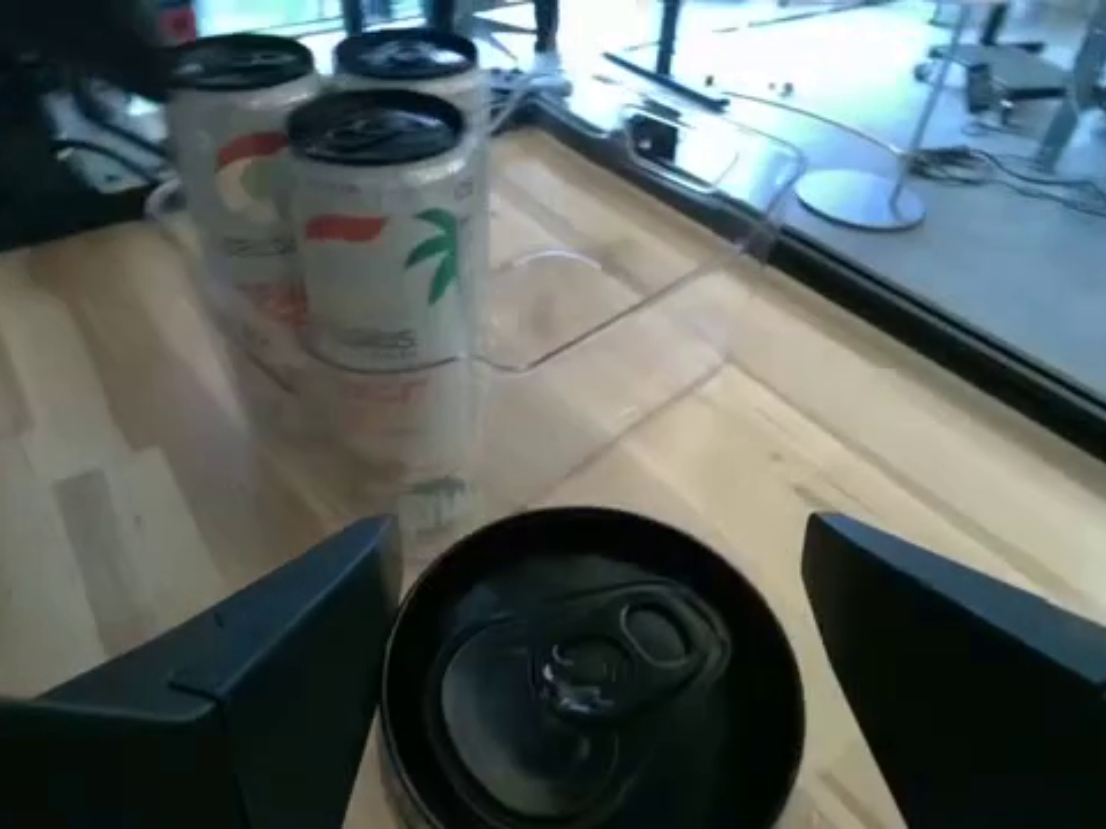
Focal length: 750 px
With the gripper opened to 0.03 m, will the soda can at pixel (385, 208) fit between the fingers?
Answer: no
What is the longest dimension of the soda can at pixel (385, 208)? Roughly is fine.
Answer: Best guess, 0.09 m.
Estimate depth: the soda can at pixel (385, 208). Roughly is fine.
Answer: About 0.20 m.
